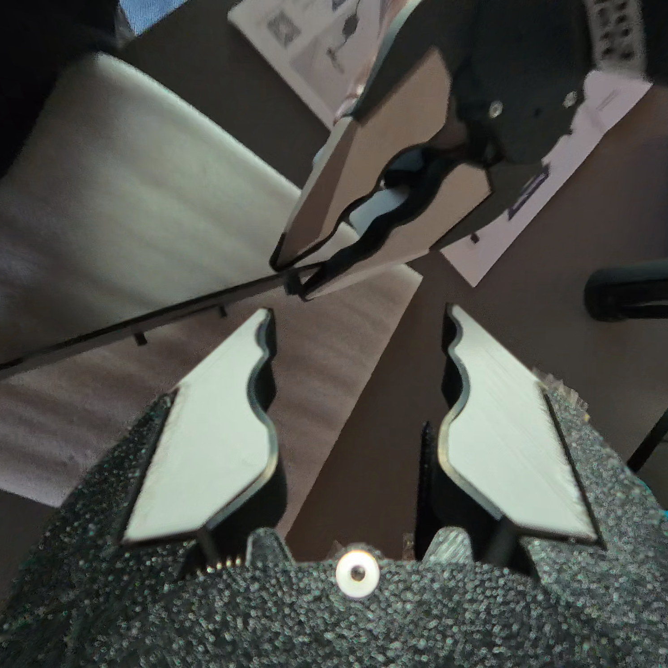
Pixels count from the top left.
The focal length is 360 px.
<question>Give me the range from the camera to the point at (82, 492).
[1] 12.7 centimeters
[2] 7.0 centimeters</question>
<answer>[2] 7.0 centimeters</answer>
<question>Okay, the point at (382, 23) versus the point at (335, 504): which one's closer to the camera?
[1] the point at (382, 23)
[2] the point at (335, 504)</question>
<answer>[1] the point at (382, 23)</answer>
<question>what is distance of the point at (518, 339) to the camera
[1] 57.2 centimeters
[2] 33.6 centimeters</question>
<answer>[2] 33.6 centimeters</answer>
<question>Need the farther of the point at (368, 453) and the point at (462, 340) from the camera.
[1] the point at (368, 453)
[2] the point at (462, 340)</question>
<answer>[1] the point at (368, 453)</answer>
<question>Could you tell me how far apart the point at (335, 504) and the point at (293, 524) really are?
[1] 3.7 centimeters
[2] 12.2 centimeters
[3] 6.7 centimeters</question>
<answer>[1] 3.7 centimeters</answer>
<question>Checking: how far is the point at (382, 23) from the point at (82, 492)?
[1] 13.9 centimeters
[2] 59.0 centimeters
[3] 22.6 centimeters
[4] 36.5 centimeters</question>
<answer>[3] 22.6 centimeters</answer>
